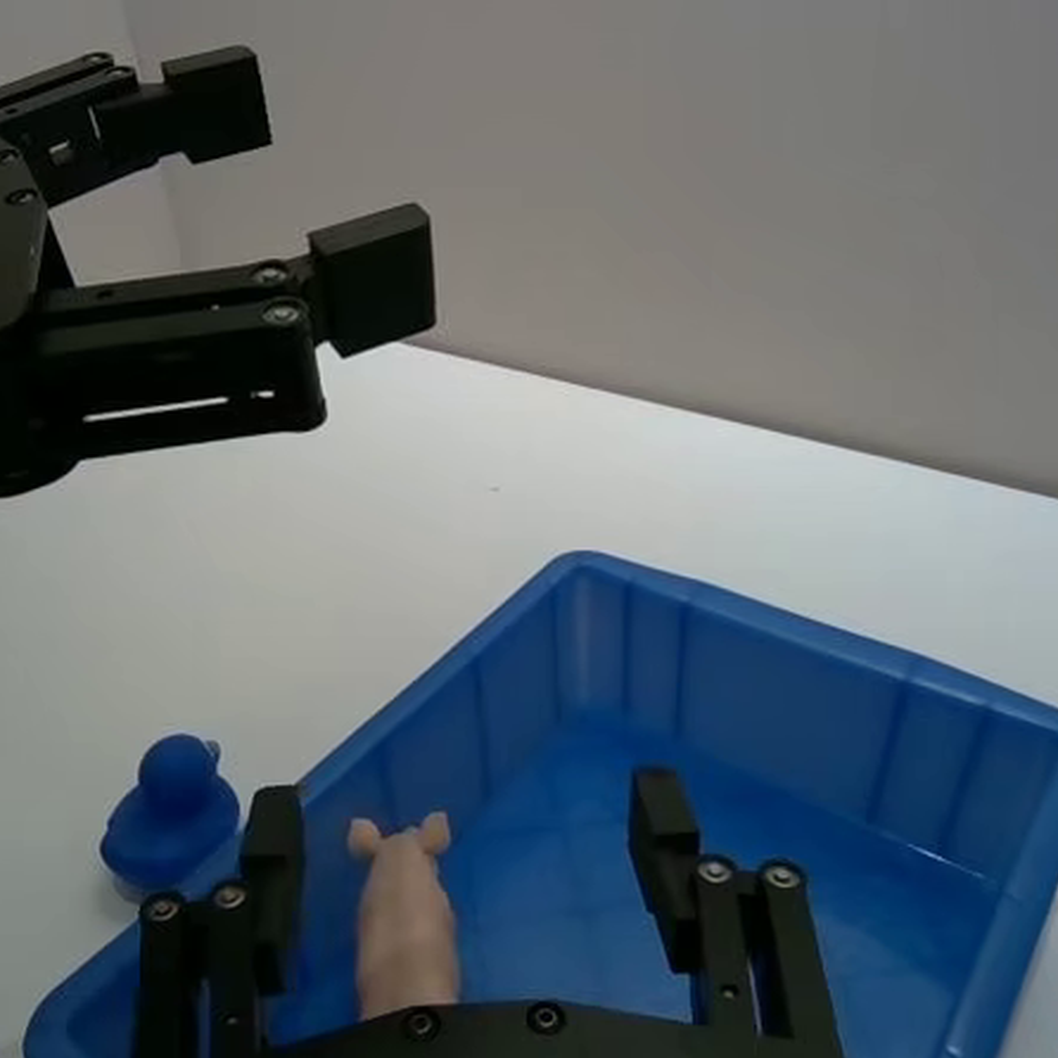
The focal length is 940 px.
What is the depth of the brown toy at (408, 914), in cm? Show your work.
True span ≈ 2.5 cm
Opposite edges: (359, 918), (451, 912)
Span in pixels = √((451 − 359)² + (918 − 912)²) = 92 px
Distance = focal length × true span / span in pixels = 940 × 2.5 / 92 = 25.5 cm
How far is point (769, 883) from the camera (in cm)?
14.7
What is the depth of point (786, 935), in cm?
14.0
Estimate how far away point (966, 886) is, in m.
0.295
